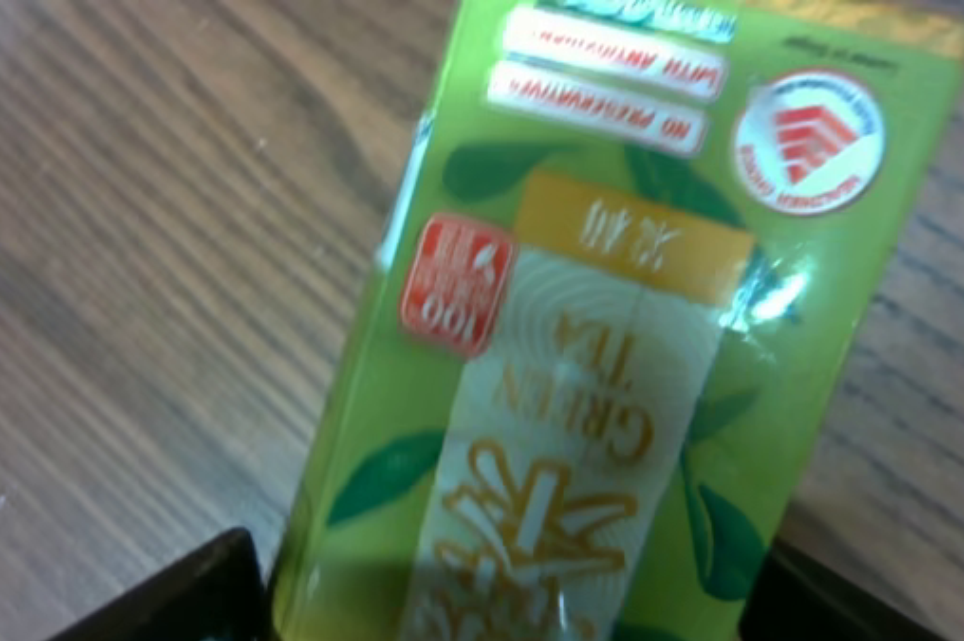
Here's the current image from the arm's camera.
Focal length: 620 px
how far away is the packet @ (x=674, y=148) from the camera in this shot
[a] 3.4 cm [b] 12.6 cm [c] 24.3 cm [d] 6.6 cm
d
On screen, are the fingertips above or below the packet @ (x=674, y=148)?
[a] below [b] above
a
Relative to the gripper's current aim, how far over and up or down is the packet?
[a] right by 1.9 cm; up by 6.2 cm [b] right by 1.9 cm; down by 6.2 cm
a
